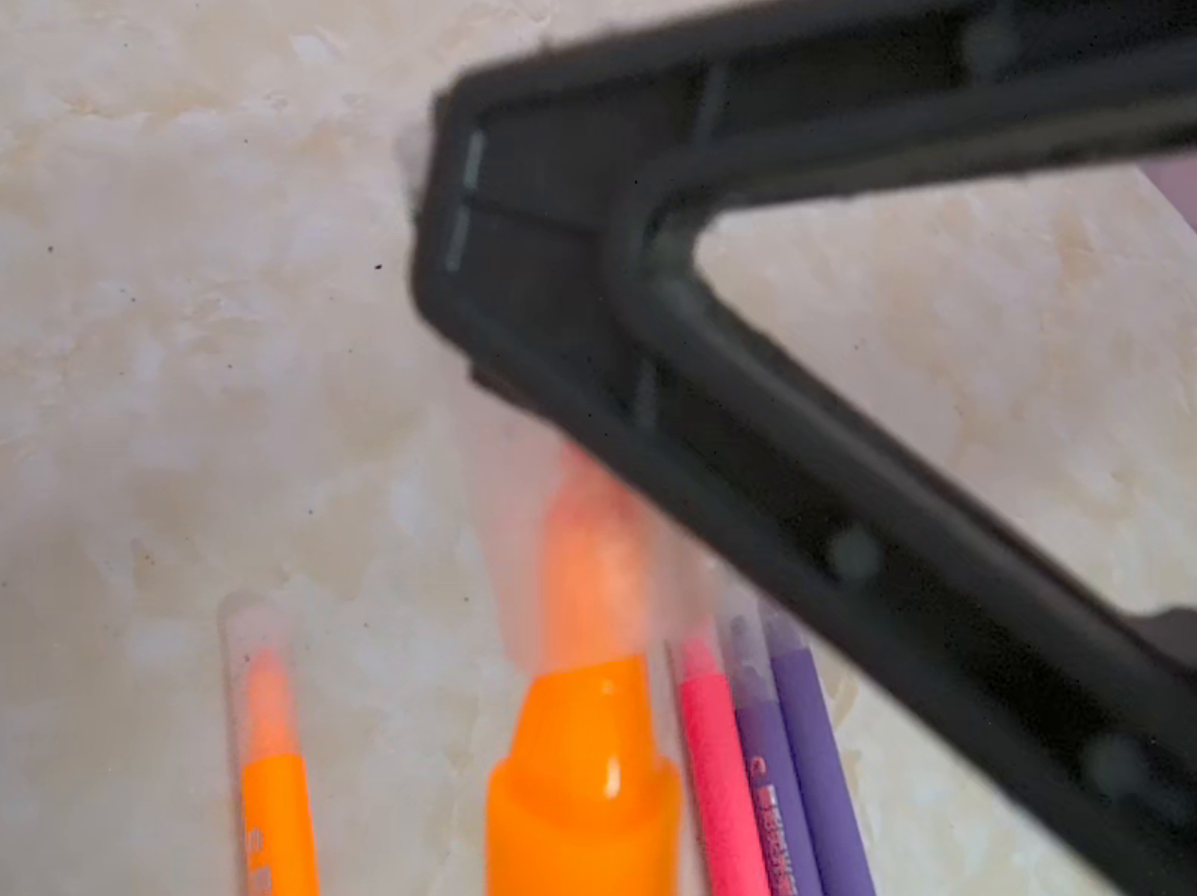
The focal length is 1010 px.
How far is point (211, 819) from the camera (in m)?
0.240
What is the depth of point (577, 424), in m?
0.061
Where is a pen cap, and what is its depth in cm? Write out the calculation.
Position in the image: (256, 624)
Opposite edges: (252, 593), (267, 757)
Apparent span = sqrt((267 - 252)**2 + (757 - 593)**2) = 165 px
True span ~ 4.2 cm
Distance from the camera = focal length * true span / apparent span = 1010 * 4.2 / 165 = 25.7 cm
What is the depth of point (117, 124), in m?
0.324
